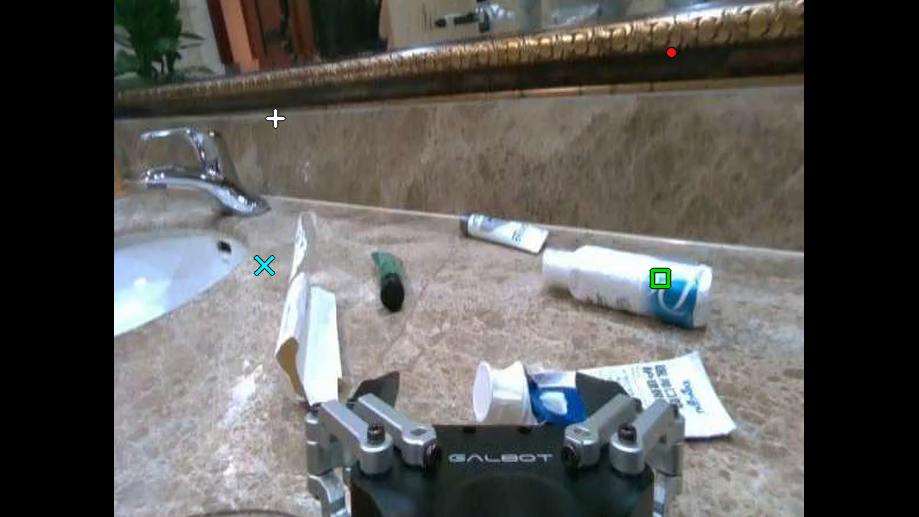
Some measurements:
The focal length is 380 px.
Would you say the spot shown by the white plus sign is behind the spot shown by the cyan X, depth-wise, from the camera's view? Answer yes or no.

Yes.

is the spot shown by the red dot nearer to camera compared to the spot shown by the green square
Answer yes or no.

No.

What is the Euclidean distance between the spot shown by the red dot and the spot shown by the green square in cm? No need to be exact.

19 cm.

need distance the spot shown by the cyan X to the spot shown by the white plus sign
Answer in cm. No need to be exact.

28 cm.

